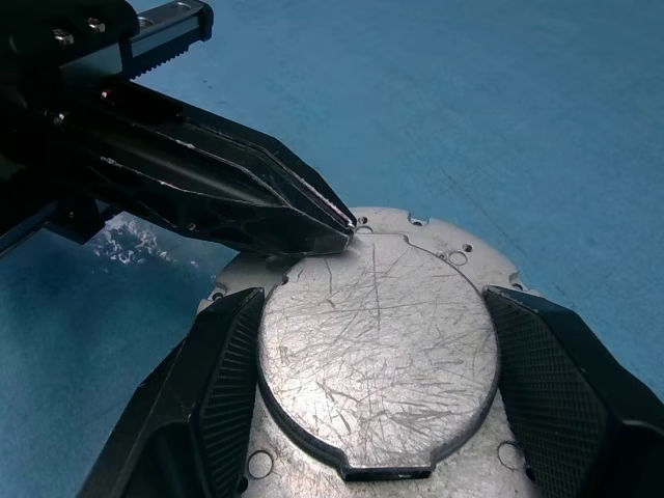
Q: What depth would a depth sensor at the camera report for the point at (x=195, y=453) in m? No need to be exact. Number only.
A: 0.06
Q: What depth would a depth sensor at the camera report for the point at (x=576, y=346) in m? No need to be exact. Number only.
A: 0.07
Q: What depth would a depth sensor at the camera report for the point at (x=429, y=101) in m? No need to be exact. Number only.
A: 0.24
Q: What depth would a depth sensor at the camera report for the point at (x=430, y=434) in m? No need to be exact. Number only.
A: 0.08
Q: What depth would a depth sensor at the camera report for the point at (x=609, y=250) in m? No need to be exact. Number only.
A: 0.18
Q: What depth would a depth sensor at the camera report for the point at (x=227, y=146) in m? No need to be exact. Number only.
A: 0.10
